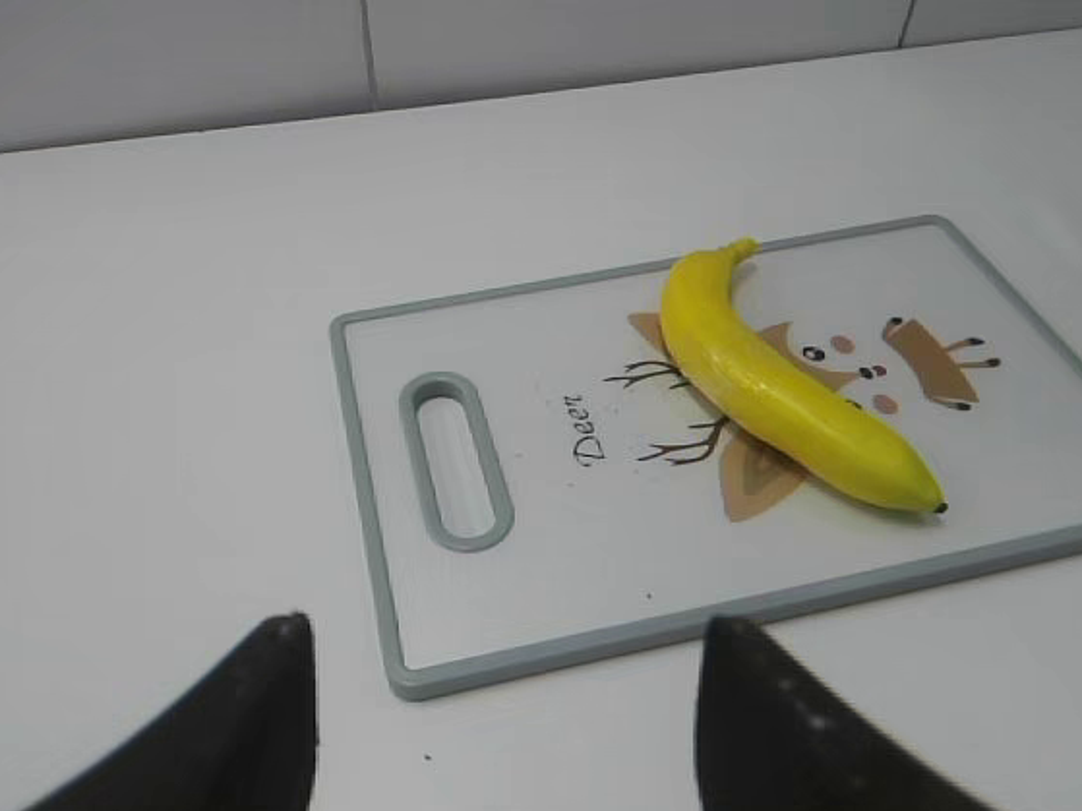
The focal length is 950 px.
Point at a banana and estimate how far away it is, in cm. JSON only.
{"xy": [788, 384], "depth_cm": 43.1}
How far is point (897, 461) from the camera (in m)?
0.408
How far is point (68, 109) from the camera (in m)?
0.635
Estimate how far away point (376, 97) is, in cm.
67.1
